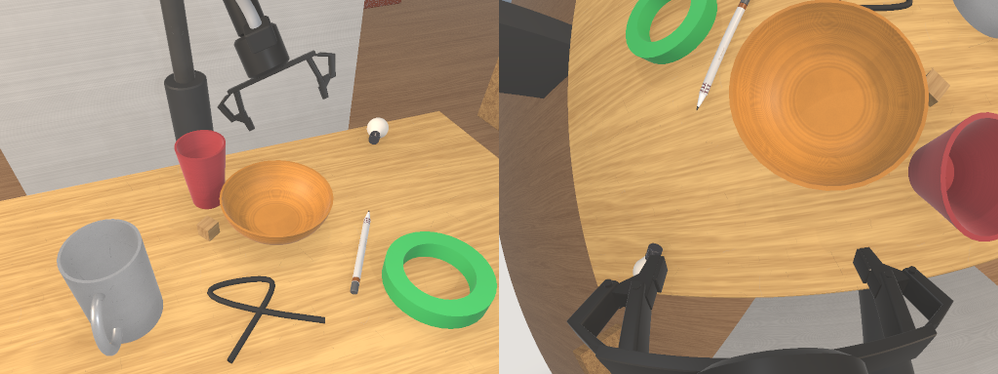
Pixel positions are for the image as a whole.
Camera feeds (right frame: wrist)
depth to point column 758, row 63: 19.3 centimetres
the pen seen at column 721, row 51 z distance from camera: 22.4 centimetres
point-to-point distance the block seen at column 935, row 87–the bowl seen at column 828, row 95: 9.3 centimetres
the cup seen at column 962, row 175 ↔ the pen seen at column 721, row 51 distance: 24.4 centimetres
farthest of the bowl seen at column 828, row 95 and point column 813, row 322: point column 813, row 322
